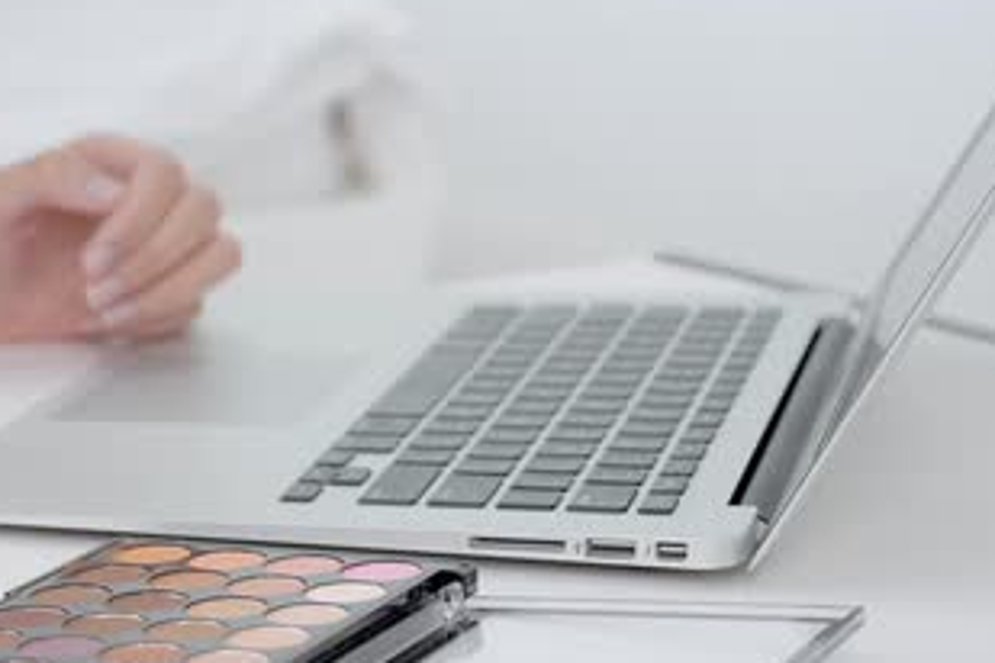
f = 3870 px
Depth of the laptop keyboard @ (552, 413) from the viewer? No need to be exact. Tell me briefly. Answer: Somewhere near 110cm.
